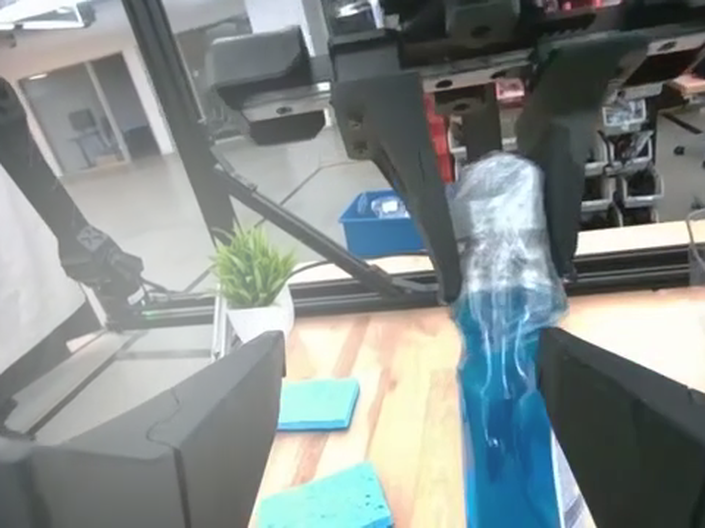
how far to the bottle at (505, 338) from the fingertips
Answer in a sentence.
Distance from the claw tips to the bottle at (505, 338) is estimated at 4.7 centimetres.
